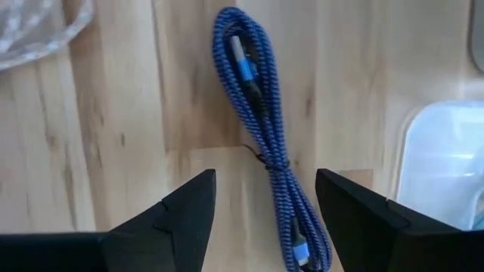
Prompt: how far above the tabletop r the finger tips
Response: 1.5 in

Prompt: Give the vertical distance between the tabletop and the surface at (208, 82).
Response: 0.0 in

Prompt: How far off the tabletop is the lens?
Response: 5.6 in

